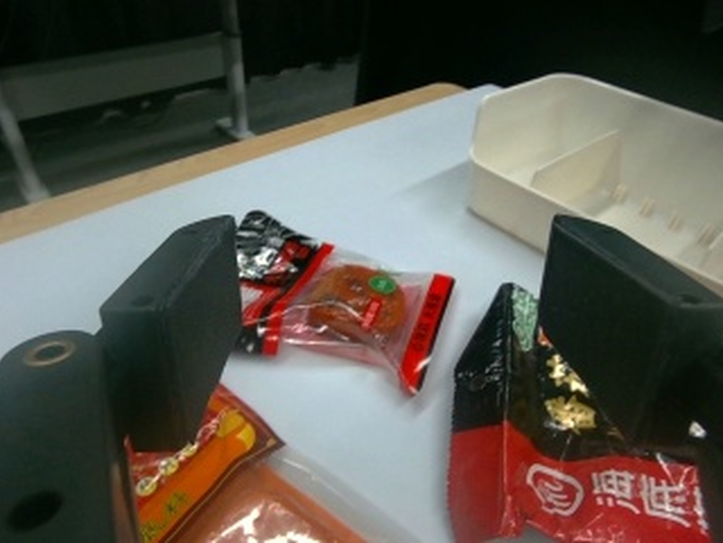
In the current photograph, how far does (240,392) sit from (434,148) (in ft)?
1.14

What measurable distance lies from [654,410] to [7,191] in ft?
6.36

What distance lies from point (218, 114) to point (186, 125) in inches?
6.35

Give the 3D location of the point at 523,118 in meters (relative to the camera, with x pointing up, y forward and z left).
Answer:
(0.134, 0.431, -0.142)

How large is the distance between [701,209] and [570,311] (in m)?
0.39

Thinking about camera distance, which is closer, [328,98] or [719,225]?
[719,225]

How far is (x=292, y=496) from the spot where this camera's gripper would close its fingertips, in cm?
15.2

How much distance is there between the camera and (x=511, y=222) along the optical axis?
0.39m

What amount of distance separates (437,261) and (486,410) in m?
0.15

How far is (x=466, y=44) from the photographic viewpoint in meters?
1.36

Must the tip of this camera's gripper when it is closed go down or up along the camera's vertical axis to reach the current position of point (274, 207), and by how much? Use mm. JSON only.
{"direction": "up", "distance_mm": 49}

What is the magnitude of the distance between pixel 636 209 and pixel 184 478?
41.3 centimetres

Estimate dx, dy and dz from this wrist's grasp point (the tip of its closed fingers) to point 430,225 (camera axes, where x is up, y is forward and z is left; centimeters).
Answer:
(3.3, 29.6, -5.2)

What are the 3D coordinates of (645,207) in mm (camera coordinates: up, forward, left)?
(56, 426, -248)

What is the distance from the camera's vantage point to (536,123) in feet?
1.46

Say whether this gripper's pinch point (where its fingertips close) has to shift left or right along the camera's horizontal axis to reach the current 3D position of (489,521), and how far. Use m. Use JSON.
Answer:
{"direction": "right", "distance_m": 0.047}

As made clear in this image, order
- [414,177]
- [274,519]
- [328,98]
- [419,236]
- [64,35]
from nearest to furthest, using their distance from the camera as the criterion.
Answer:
[274,519] → [419,236] → [414,177] → [64,35] → [328,98]

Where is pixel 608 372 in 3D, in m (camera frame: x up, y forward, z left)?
(-0.017, 0.084, -0.043)

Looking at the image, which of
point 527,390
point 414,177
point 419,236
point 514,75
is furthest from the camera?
point 514,75

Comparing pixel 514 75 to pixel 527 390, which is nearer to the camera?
pixel 527 390

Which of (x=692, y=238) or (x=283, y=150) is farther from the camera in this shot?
(x=283, y=150)

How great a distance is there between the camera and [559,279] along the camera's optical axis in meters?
0.10

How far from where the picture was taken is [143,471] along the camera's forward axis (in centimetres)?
21.8

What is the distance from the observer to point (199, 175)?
0.46 metres

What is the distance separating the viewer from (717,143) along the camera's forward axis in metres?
0.37

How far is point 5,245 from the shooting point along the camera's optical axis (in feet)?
1.14

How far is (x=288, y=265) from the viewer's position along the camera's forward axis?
1.101 feet
